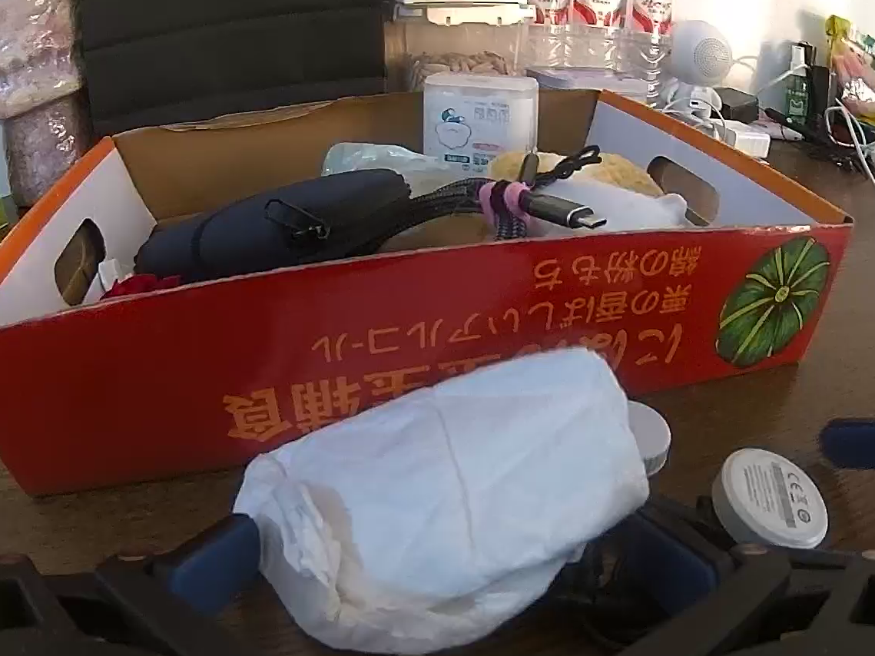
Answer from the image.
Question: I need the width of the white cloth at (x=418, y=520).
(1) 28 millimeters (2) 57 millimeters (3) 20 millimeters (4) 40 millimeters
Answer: (2) 57 millimeters

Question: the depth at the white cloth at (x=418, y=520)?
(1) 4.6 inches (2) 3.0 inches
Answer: (1) 4.6 inches

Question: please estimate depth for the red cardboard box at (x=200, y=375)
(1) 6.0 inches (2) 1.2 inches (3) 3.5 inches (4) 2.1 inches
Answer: (1) 6.0 inches

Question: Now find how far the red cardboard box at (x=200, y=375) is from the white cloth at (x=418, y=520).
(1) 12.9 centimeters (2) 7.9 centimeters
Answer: (2) 7.9 centimeters

